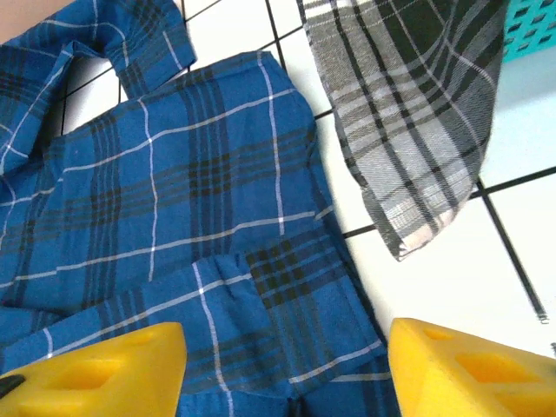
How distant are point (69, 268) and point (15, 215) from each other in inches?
5.79

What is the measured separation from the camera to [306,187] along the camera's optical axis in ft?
0.819

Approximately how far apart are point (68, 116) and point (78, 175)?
0.123 metres

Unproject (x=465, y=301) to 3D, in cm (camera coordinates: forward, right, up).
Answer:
(19.0, 10.5, -4.9)

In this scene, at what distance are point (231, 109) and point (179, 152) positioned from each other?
0.061 metres

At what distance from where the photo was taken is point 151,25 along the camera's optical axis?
15.34 inches

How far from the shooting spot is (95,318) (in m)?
0.252

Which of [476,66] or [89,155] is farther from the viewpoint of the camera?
[89,155]

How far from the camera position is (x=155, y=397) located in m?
0.074

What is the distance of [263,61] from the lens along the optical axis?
294 mm

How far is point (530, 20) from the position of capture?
0.177m

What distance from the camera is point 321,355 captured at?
200mm

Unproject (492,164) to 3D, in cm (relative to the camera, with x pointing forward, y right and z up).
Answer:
(20.6, 13.0, 2.9)

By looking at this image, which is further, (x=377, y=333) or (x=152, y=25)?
(x=152, y=25)

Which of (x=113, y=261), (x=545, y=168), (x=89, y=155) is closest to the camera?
(x=545, y=168)

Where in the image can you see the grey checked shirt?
[409,113]

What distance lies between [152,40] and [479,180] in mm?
362

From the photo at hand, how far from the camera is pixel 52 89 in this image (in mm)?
400
